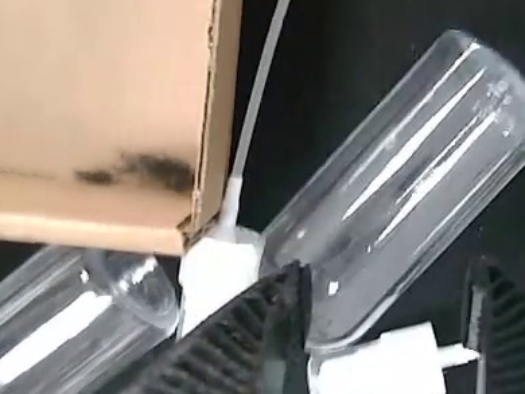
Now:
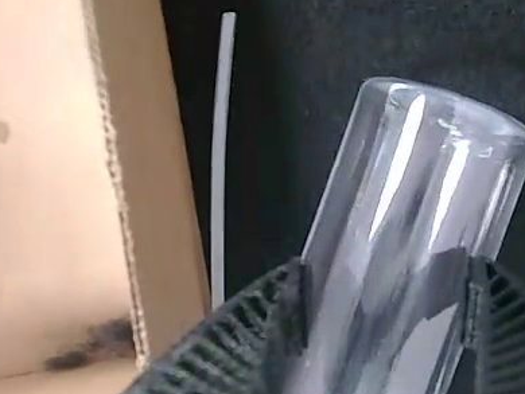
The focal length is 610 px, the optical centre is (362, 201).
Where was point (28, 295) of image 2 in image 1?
[68, 109]
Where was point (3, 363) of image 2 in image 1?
[30, 162]
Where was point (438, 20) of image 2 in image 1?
out of view
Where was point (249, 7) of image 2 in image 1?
out of view
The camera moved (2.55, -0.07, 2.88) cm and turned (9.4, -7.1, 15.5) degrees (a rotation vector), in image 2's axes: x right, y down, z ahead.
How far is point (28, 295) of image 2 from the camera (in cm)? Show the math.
Match in image 1: (68, 109)
Lens distortion: small
With the camera's turn undone = (68, 109) rotated by (-9.4, 7.1, -15.5) degrees = (156, 278)
Disparity in x = 156 - 28 = 128 px
Pixels from centre = 156 - 362 = -206 px
Depth = (focal length × move right - pixels from centre × move ahead) / disparity = (610 × 2.55 - (-206) × 2.88) / 128 = (1555.5 - (-593.28)) / 128 = 2148.78 / 128 = 16.8 cm
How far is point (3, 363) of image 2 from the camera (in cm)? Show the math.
Match in image 1: (30, 162)
Lens distortion: small
With the camera's turn undone = (30, 162) rotated by (-9.4, 7.1, -15.5) degrees = (132, 337)
Disparity in x = 132 - 3 = 129 px
Pixels from centre = 132 - 362 = -230 px
Depth = (focal length × move right - pixels from centre × move ahead) / disparity = (610 × 2.55 - (-230) × 2.88) / 129 = (1555.5 - (-662.4)) / 129 = 2217.9 / 129 = 17.2 cm
